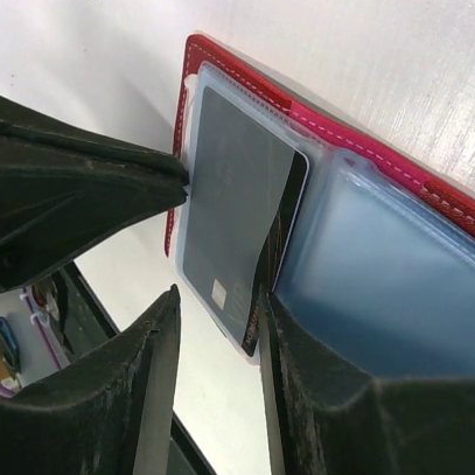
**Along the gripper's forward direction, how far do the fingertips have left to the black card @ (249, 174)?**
2.9 centimetres.

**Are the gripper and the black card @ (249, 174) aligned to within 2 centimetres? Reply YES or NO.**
NO.

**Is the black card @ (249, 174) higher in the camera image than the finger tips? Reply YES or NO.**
YES.

